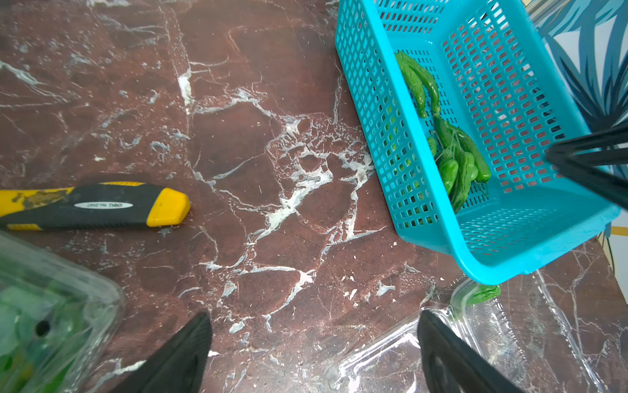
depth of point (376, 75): 22.4 cm
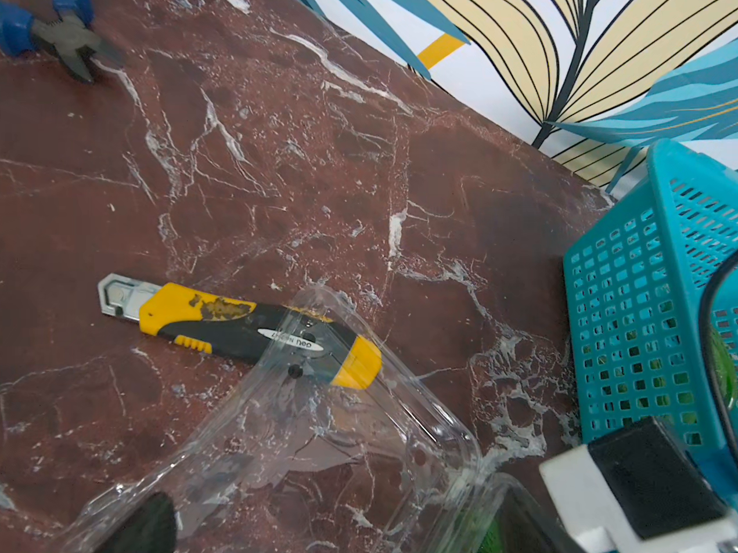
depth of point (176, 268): 21.7 cm
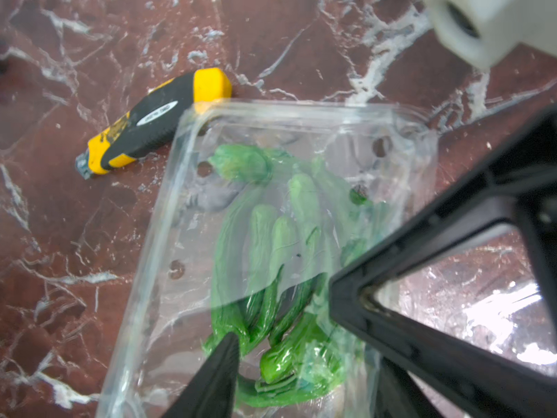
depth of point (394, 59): 15.9 cm
